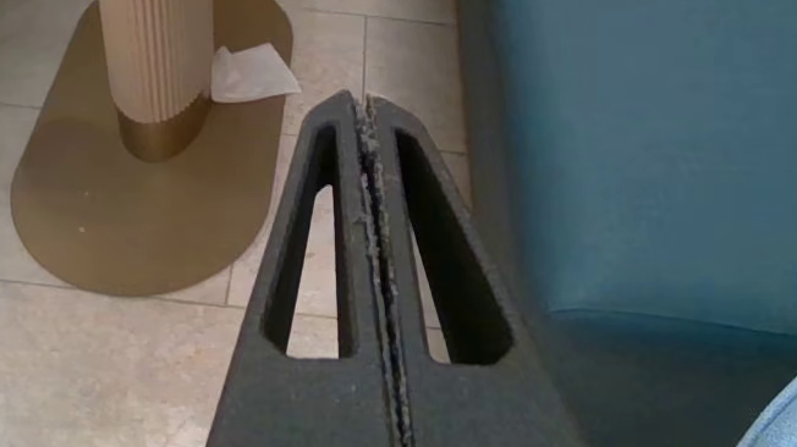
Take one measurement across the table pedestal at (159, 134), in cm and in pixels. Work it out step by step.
Actual size ≈ 37.9 cm
Edge pixels: (40, 116), (277, 152)
Size in the image = sqrt((277 - 40)^2 + (152 - 116)^2) = 240 px
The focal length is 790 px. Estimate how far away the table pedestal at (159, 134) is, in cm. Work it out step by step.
Depth = focal length * actual size / size in the image = 790 * 37.9 / 240 = 124.8 cm
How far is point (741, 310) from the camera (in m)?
0.61
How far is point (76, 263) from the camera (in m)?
1.07
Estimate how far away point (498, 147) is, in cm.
83.5
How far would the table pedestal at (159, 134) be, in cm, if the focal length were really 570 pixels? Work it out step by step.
Depth = focal length * actual size / size in the image = 570 * 37.9 / 240 = 90.0 cm
